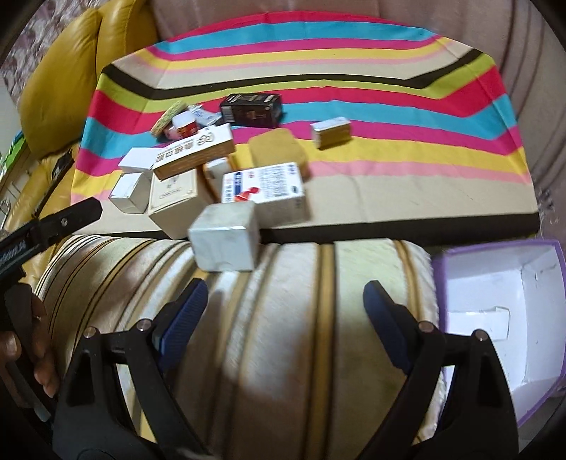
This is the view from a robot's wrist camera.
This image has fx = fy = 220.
Along the camera's viewing axis, the spot at pixel [348, 285] is 13.1 centimetres out.
Checking the spot at pixel [327, 385] against the spot at pixel [179, 109], the one with less depth is the spot at pixel [327, 385].
The spot at pixel [256, 42] has a depth from the camera of 44.5 centimetres.
The distance between the lens and the spot at pixel [162, 153] is 17.9 centimetres.
Of the spot at pixel [469, 162] and the spot at pixel [387, 300], the camera is farther from the spot at pixel [469, 162].
The spot at pixel [387, 300] lies at a distance from the spot at pixel [179, 109] of about 36.1 centimetres.
